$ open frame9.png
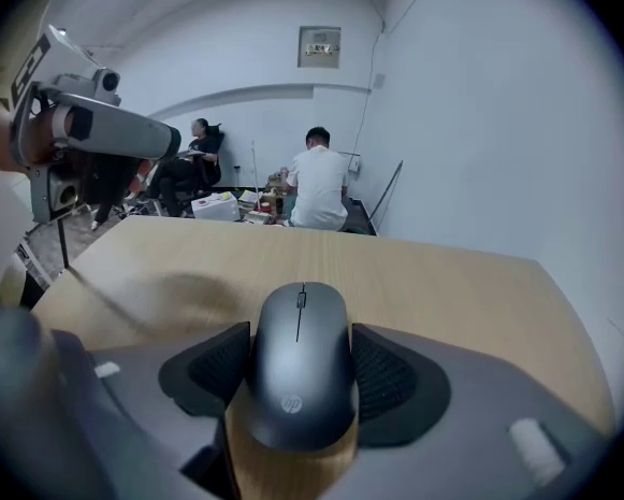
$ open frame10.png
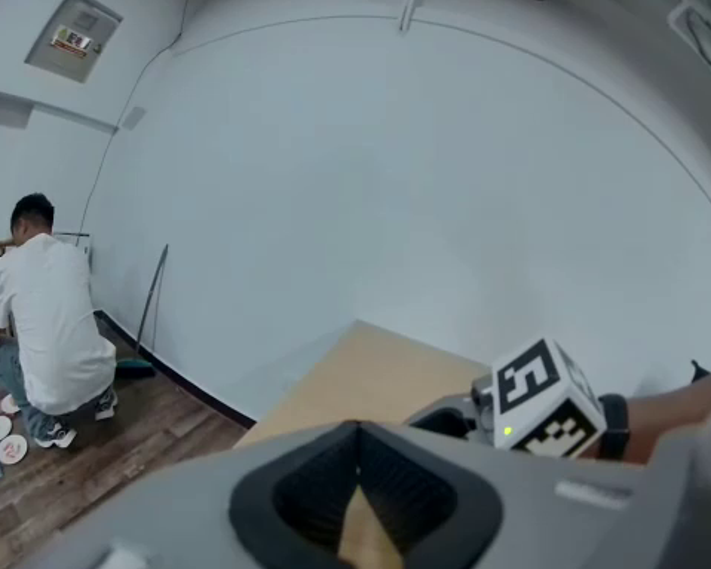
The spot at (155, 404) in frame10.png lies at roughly 35.0 in from the camera.
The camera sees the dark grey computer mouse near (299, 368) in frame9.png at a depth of 2.8 in.
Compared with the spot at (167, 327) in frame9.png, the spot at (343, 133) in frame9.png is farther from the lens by 63.1 in.
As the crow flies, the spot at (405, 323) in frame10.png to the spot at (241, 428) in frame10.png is 40.3 in.
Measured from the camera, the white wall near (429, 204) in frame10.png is 27.9 in away.
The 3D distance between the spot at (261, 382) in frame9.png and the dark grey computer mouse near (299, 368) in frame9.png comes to 0.8 in.
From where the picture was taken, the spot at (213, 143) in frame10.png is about 34.2 in away.
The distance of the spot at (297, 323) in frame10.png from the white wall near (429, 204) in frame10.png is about 24.5 in.
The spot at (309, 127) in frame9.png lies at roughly 67.7 in from the camera.
